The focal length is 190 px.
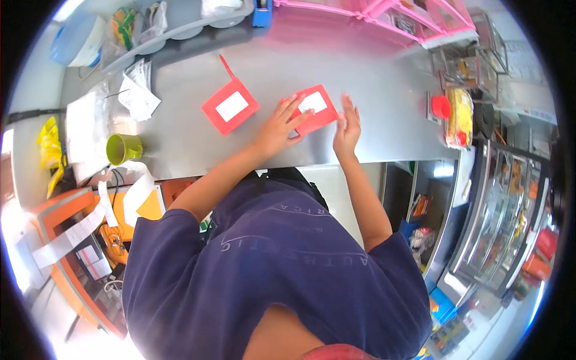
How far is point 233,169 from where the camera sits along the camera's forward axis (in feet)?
1.227

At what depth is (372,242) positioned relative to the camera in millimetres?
384

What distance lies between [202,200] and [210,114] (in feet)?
0.600

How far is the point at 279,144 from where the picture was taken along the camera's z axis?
1.271 feet

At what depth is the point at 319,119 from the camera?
15.33 inches

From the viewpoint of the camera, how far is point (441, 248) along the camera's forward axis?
2.676 ft

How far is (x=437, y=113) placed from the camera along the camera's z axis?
1.679 ft

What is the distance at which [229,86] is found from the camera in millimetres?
345

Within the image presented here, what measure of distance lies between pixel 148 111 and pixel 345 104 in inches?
21.15

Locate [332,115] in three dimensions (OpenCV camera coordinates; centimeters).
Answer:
(11.5, -15.4, 39.1)

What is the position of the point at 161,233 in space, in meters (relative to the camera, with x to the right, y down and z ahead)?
(-0.179, 0.074, 0.225)

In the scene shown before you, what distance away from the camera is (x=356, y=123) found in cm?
38.2

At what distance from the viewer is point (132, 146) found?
39.1 cm

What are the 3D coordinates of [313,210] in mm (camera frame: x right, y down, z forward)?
(54, 46, 309)
